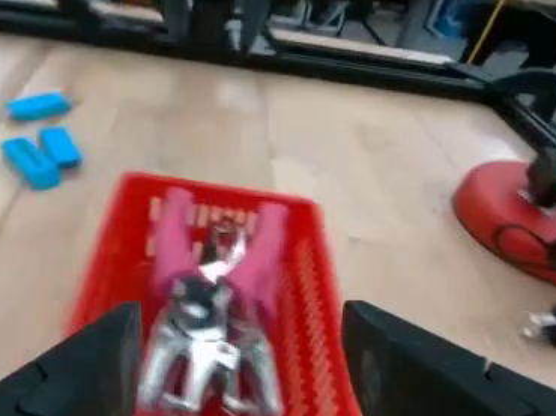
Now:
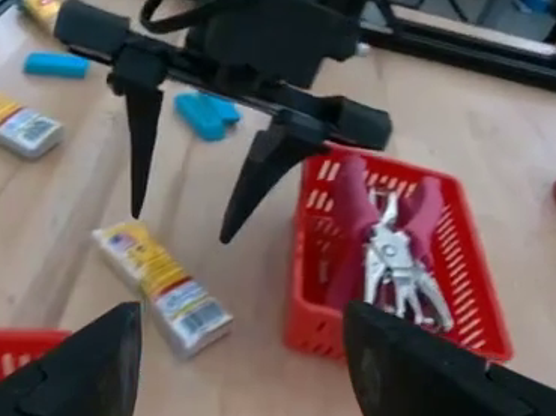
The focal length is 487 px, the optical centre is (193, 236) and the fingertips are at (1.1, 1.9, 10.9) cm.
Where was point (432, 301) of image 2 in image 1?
[258, 374]
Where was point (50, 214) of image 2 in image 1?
out of view
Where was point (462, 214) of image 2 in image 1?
[316, 245]
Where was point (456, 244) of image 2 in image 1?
[315, 284]
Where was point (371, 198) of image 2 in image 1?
[213, 237]
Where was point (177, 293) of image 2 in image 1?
out of view
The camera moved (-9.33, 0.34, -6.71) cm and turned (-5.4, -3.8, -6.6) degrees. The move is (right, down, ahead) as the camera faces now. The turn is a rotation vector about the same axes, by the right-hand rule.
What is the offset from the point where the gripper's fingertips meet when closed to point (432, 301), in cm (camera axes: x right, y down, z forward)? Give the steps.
In image 1: (258, 374)
Lens distortion: small
Without the rotation = (258, 374) rotated by (5.4, 3.8, 6.6) degrees = (276, 335)
Disparity in x = 276 − 432 = -156 px
Pixels from centre = 276 − 193 = 83 px
Depth = (focal length × move right − pixels from centre × move ahead) ÷ disparity = (487 × (-9.33) − 83 × (-6.71)) ÷ (-156) = (-4543.71 − (-556.93)) ÷ (-156) = -3986.78 ÷ (-156) = 25.6 cm
Right of the camera = (x − centre x) × depth ÷ focal length = (432 − 193) × 25.6 ÷ 487 = 12.6 cm
Down from the camera = (y − centre y) × depth ÷ focal length = (301 − 236) × 25.6 ÷ 487 = 3.4 cm
From the fingertips = (right, down, depth) − fingertips = (12.6, 3.4, 25.6) − (1.1, 1.9, 10.9) = (11.5, 1.5, 14.7) cm
Is that point where the fingertips would close? no
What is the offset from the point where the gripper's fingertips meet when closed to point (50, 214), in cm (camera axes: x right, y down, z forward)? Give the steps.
In image 1: out of view, so can't triangulate
Depth ≈ 32.3 cm
Right of the camera = (x − centre x) × depth ÷ focal length = (50 − 193) × 32.3 ÷ 487 = -9.5 cm
Down from the camera = (y − centre y) × depth ÷ focal length = (214 − 236) × 32.3 ÷ 487 = -1.5 cm
From the fingertips = (right, down, depth) − fingertips = (-9.5, -1.5, 32.3) − (1.1, 1.9, 10.9) = (-10.6, -3.4, 21.4) cm
Is that point where the fingertips would close? no
